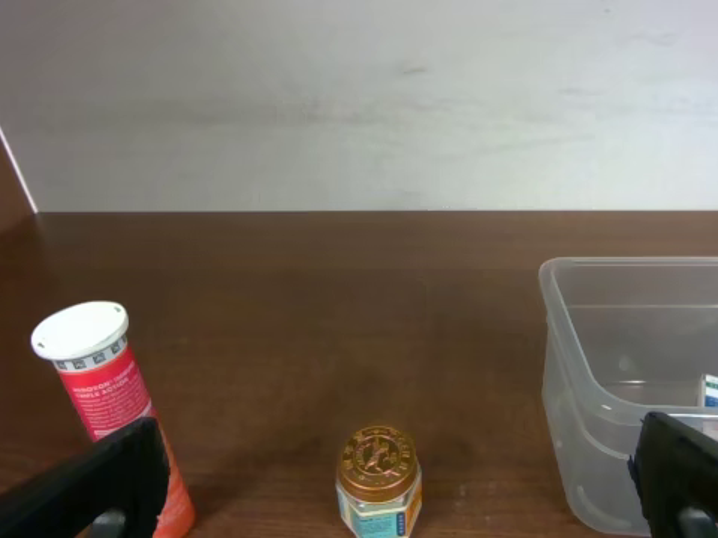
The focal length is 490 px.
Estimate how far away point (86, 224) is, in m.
0.65
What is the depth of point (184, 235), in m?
0.61
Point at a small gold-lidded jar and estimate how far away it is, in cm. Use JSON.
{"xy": [379, 468], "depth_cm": 23.7}
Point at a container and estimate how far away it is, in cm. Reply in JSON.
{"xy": [658, 322], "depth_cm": 30.9}
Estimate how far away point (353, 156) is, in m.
0.62
